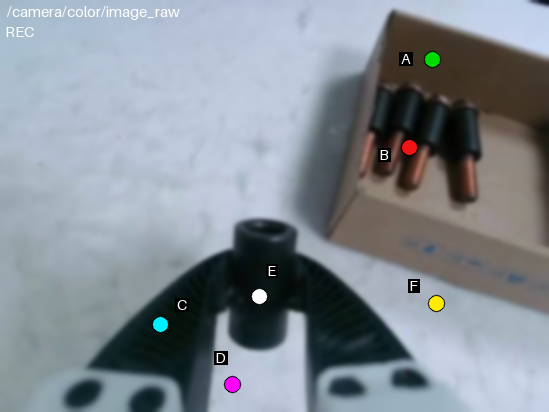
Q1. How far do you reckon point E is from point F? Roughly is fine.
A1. It's about 12 centimetres.

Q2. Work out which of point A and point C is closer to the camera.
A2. That's point C.

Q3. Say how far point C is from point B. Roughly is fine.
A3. Around 20 centimetres, point to point.

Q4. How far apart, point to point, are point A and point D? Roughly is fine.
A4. It's about 23 centimetres.

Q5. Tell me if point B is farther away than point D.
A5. Yes

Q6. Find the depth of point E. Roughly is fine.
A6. Somewhere near 12 centimetres.

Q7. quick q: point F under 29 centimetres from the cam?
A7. Yes

